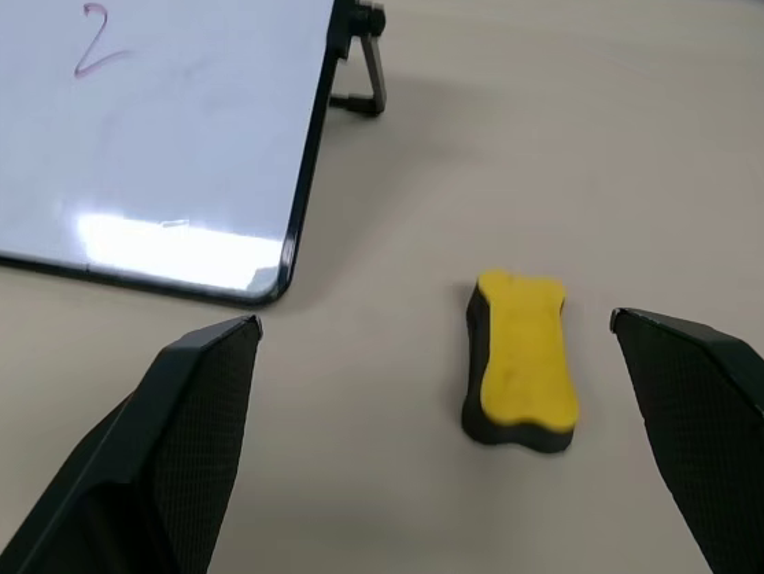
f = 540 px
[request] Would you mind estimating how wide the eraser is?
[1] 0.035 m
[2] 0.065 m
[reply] [1]
